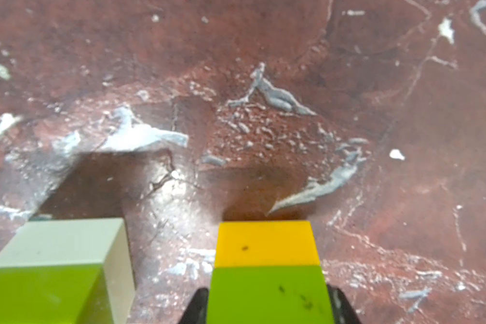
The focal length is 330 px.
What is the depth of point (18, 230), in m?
0.110
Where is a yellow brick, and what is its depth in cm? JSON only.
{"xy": [250, 242], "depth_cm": 10.4}
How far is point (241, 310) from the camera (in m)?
0.080
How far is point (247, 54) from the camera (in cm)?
9.7
